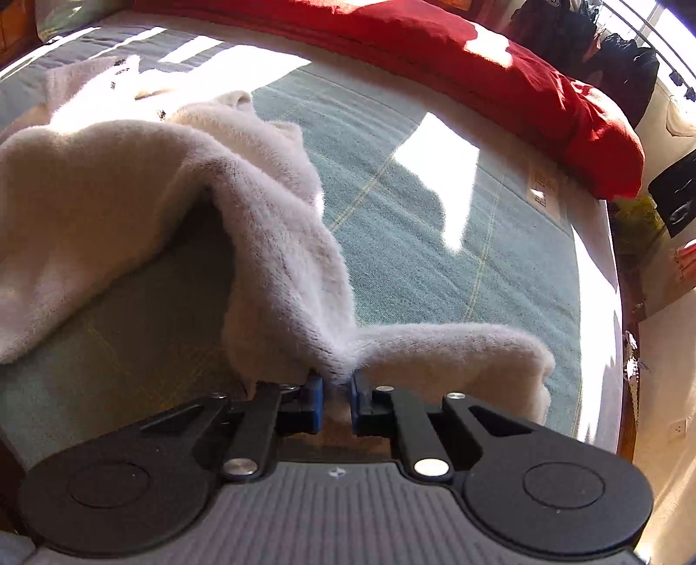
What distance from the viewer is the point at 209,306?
250mm

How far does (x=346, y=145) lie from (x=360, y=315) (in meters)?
0.24

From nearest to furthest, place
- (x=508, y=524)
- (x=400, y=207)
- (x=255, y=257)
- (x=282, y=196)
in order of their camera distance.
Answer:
(x=508, y=524)
(x=255, y=257)
(x=282, y=196)
(x=400, y=207)

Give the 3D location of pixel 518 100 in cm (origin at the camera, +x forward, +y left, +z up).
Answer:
(49.1, -36.9, 40.4)

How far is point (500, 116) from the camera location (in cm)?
54.1

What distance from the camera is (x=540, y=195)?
0.47 meters

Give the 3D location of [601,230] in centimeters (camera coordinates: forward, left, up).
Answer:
(51.2, -57.0, 14.5)

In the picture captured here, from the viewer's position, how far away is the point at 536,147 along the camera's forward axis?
21.85 inches

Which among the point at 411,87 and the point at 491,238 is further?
the point at 411,87

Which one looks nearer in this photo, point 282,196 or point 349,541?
point 349,541

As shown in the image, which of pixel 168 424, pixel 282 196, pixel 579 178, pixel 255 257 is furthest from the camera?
pixel 579 178

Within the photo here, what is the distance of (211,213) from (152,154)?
8.9 cm

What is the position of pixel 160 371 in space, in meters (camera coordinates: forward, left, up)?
(0.218, 0.135, -0.056)

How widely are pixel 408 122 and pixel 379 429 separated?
0.49 metres

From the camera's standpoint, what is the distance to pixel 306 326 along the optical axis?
0.13 m

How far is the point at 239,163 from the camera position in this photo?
168mm

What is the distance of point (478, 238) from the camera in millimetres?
369

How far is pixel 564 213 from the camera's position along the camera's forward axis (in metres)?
0.47

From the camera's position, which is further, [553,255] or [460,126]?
[460,126]

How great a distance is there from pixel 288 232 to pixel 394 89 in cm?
52.4

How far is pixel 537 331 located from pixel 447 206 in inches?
7.44

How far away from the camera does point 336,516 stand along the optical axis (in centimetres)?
4.6

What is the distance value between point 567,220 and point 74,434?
735 mm
